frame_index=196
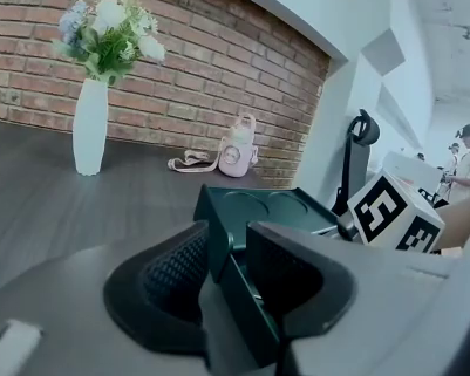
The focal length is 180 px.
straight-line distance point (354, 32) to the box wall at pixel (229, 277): 122.3 cm
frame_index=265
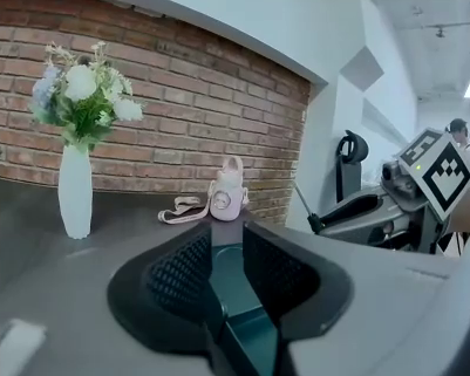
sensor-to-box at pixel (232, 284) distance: 26.9 cm
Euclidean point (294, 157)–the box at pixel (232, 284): 90.6 cm
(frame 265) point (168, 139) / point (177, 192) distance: 22.0 cm
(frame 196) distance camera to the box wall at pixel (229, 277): 22.0 cm
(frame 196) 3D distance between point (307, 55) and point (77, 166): 107.2 cm
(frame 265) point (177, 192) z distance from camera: 71.3 cm
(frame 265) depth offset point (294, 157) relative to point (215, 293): 79.7 cm
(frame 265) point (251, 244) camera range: 11.1 cm
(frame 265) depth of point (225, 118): 70.8 cm
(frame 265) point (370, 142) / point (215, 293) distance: 223.1 cm
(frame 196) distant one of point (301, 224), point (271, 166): Point (271, 166)
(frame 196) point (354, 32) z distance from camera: 62.2 cm
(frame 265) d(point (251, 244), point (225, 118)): 68.3 cm
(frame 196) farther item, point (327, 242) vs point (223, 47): Point (223, 47)
